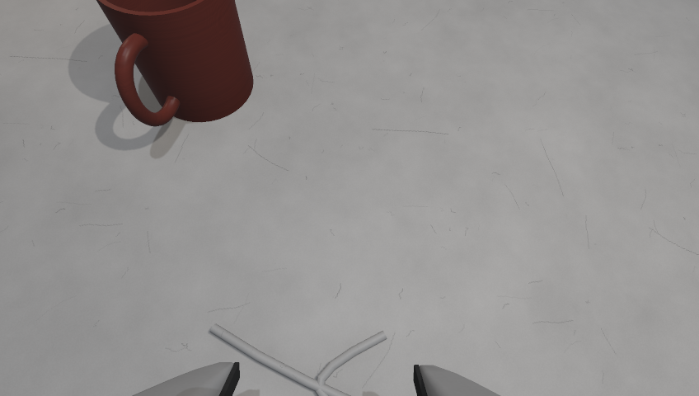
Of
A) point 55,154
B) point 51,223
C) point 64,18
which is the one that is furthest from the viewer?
point 64,18

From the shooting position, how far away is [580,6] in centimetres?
40.5

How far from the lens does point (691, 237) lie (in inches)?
11.47

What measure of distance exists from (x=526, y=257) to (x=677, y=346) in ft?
0.369

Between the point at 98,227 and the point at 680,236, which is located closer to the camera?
the point at 98,227

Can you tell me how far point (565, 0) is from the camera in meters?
0.407

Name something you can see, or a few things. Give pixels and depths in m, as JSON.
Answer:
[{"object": "mug", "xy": [180, 57], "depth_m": 0.249}]

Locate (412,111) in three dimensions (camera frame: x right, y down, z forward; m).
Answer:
(0.055, -0.077, 0.329)

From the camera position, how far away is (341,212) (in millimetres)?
283

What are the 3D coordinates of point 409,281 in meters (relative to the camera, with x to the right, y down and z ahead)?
(0.043, 0.059, 0.263)

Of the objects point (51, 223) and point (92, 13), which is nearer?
point (51, 223)

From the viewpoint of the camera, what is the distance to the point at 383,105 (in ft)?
1.081

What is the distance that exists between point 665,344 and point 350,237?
0.228 m

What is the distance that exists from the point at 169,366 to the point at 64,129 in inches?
8.28

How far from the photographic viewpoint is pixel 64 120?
0.303 m

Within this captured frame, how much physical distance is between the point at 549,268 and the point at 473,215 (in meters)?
0.065

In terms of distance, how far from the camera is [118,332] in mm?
237

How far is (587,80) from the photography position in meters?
0.358
